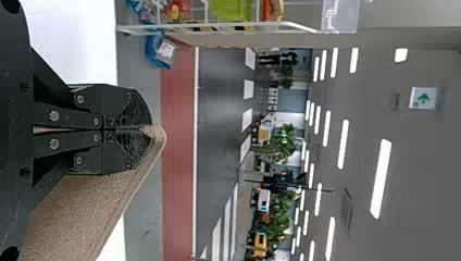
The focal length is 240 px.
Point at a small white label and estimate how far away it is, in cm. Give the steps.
Pixel: (424, 95)
Opposite edges: (424, 87), (424, 109)
Apparent size = 109 − 87 = 22 px
Actual size ≈ 22.9 cm
Depth = focal length × actual size ÷ apparent size = 240 × 22.9 ÷ 22 = 249.8 cm
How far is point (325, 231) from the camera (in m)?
7.07
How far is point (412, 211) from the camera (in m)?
2.81
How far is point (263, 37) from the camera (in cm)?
211.9
